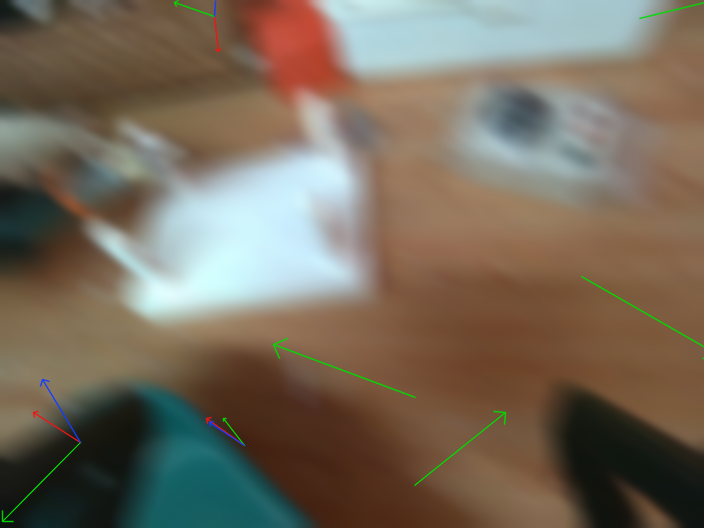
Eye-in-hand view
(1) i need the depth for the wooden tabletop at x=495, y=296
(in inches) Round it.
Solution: 10 inches
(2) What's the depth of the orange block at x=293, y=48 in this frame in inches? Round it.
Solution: 13 inches
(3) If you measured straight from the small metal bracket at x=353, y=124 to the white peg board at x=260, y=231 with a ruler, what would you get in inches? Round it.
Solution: 4 inches
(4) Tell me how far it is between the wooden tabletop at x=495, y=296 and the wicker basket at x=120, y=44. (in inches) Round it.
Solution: 14 inches
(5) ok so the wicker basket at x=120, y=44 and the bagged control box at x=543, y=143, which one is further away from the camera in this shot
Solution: the wicker basket
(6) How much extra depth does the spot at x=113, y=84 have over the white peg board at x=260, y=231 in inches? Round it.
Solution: 4 inches
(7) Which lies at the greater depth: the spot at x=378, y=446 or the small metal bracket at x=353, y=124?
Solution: the small metal bracket at x=353, y=124
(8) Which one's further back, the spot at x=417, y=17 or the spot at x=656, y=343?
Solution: the spot at x=417, y=17
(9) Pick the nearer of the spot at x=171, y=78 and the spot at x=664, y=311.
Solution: the spot at x=664, y=311
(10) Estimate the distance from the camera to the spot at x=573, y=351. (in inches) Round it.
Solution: 9 inches
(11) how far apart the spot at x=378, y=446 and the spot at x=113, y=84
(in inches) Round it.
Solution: 15 inches
